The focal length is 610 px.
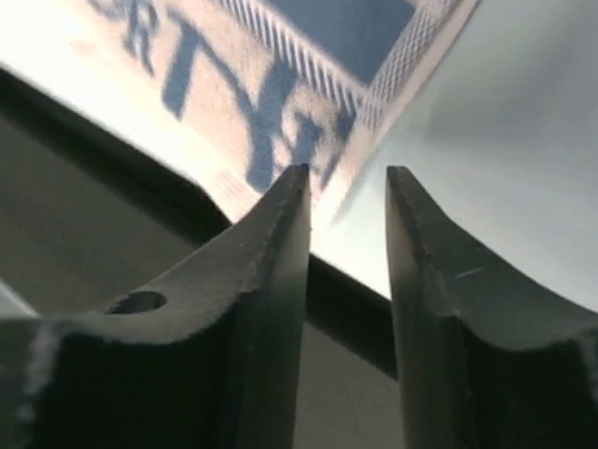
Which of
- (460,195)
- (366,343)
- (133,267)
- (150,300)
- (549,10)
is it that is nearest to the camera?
(150,300)

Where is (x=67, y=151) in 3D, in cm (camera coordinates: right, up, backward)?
(-10.4, 3.3, -28.1)

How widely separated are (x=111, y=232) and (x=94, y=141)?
0.133ft

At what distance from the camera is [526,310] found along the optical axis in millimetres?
74

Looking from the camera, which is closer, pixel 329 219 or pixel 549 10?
pixel 549 10

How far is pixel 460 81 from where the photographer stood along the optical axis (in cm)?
15.6

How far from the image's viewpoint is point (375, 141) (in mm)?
177

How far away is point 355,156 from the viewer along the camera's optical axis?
0.182m

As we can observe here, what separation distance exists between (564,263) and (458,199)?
0.033m

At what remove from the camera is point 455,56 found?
154 millimetres

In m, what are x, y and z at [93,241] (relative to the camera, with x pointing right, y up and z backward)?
(-0.093, -0.007, -0.286)

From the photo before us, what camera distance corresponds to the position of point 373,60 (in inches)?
6.58

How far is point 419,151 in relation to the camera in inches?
6.74

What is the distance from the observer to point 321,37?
175mm

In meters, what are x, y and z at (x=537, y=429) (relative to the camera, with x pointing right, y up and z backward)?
(0.017, -0.014, -0.043)

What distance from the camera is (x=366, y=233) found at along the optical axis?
19.3 centimetres

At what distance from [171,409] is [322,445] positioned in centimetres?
20.1

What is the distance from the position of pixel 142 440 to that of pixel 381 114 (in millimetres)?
142

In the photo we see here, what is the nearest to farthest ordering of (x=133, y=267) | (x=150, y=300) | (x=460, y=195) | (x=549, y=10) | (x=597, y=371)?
(x=597, y=371) → (x=150, y=300) → (x=549, y=10) → (x=460, y=195) → (x=133, y=267)

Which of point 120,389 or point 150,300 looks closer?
point 120,389

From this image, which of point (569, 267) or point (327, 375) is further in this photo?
point (327, 375)

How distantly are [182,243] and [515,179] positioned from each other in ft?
0.449

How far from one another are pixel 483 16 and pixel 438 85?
2.2 cm
